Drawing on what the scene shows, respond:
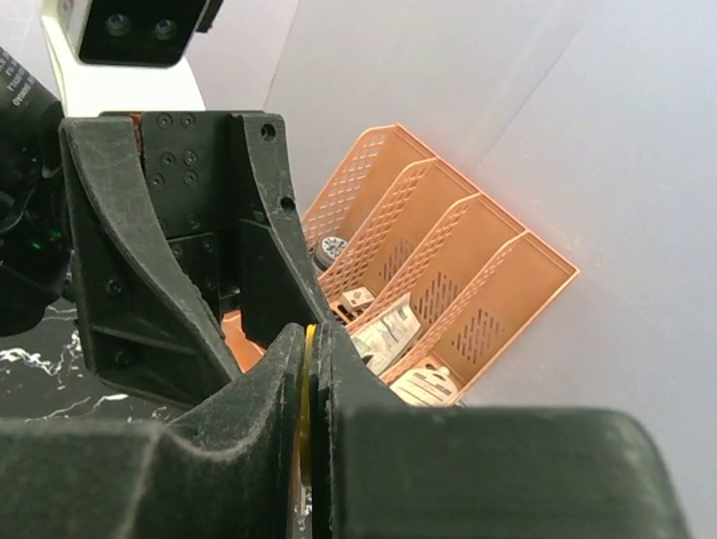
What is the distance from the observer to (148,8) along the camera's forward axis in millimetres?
182

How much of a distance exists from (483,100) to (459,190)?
0.123 m

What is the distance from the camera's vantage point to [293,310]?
21.2 centimetres

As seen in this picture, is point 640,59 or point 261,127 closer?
point 261,127

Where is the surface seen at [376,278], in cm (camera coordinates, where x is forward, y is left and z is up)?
(84.8, -2.8, -1.4)

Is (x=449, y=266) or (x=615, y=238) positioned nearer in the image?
(x=615, y=238)

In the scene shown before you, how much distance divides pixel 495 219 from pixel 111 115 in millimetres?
585

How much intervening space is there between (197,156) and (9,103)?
89 millimetres

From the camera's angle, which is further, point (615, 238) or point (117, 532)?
point (615, 238)

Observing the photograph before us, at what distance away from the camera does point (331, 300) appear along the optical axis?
2.717ft

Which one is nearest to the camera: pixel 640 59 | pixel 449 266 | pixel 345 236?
pixel 640 59

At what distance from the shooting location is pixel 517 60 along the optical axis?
67.5 cm

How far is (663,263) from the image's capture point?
62.4 cm

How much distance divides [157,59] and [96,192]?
6.8 centimetres

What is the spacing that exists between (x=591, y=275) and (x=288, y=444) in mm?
660

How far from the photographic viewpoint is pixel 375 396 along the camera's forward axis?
3.56 inches

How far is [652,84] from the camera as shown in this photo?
593mm

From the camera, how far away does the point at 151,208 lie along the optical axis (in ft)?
0.596

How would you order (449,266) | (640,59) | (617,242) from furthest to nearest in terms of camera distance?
(449,266)
(617,242)
(640,59)

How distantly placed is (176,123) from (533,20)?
0.589 metres

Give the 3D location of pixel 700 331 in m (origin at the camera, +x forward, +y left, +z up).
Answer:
(0.613, -0.394, -0.072)

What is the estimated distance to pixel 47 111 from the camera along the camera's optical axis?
231 millimetres

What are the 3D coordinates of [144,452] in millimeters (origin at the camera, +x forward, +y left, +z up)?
(34, 14, -12)
